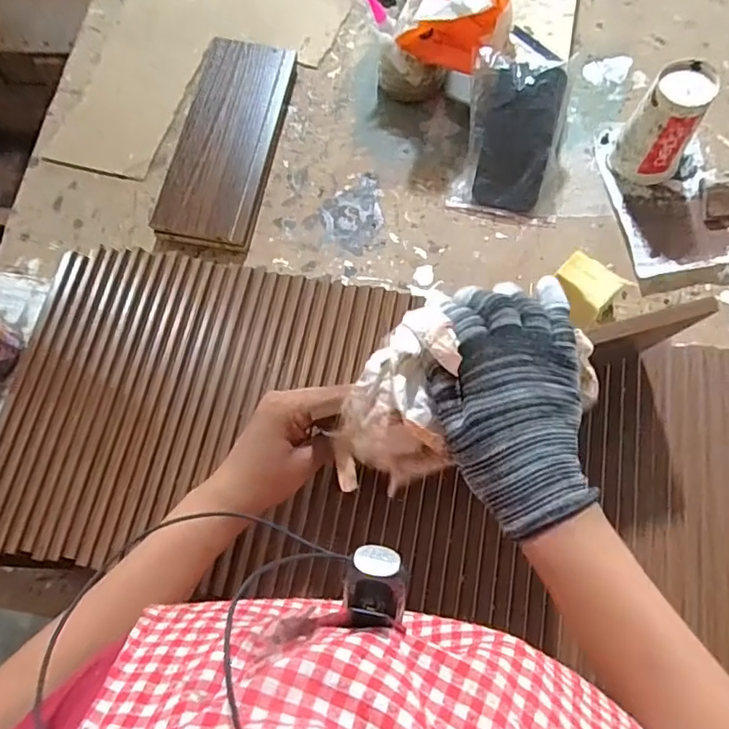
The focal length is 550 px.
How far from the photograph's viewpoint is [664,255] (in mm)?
663

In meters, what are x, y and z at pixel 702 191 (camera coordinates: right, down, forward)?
(0.416, -0.212, 0.675)

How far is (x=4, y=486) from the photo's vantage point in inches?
18.75

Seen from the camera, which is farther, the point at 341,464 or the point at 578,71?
the point at 578,71

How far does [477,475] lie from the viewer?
34.0 cm

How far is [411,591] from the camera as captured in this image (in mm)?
353

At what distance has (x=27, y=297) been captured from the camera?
1.845 ft

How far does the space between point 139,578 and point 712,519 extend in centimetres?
44.2

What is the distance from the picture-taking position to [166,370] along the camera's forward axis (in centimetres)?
51.4

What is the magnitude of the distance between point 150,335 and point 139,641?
340 mm

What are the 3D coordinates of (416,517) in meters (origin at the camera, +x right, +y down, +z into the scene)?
(0.035, 0.103, 0.369)

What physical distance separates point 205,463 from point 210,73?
54.9cm

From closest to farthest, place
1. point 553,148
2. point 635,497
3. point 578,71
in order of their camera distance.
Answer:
point 635,497, point 553,148, point 578,71

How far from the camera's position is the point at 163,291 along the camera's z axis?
1.775 ft

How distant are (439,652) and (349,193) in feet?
1.963

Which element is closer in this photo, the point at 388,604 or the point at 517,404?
the point at 388,604

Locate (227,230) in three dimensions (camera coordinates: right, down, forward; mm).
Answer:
(-168, -166, 676)

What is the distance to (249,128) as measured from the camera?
712 mm

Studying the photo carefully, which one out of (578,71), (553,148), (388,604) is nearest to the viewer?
(388,604)

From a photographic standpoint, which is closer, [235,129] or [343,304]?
[343,304]

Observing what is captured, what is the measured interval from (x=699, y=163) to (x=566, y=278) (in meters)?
0.286

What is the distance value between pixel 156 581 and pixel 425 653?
0.227 metres

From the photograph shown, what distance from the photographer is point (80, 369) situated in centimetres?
51.2
